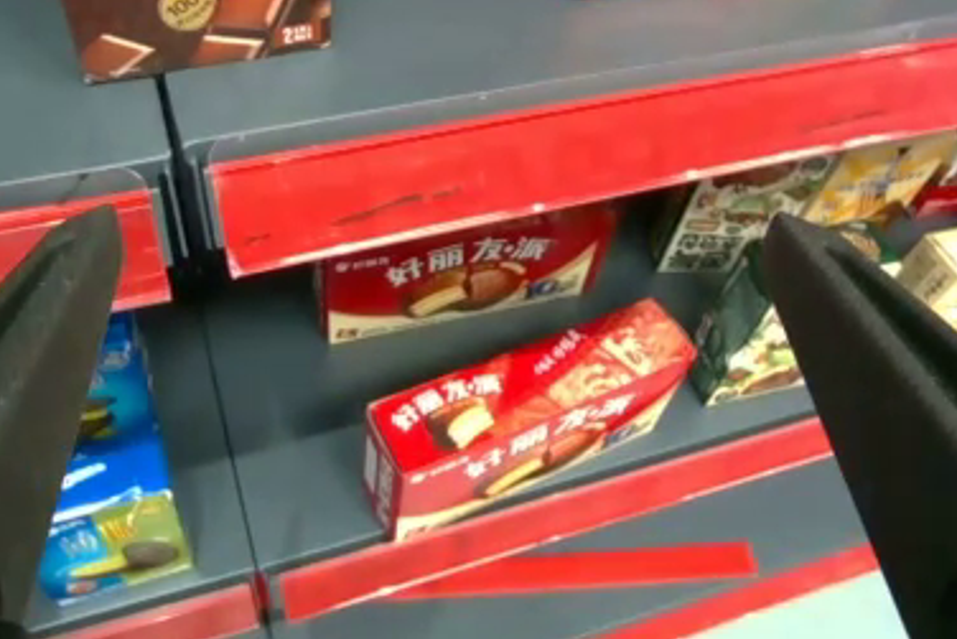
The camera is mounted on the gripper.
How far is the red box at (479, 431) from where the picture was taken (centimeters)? approximately 54.4 cm
